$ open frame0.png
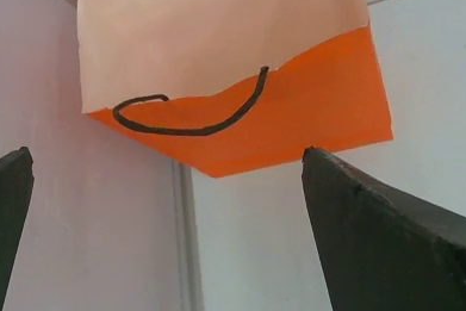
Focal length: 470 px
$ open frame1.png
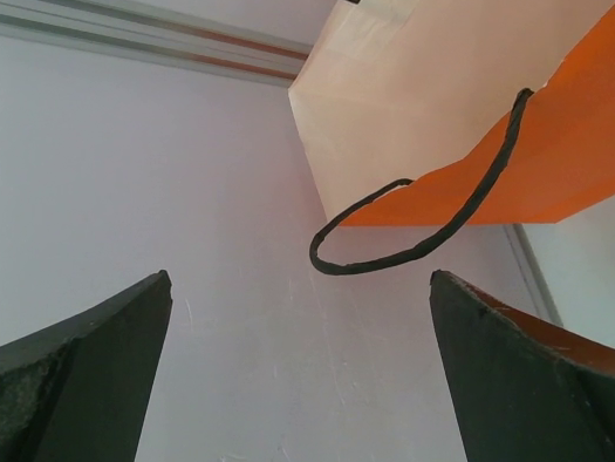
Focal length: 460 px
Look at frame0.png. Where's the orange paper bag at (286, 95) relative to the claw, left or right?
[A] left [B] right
B
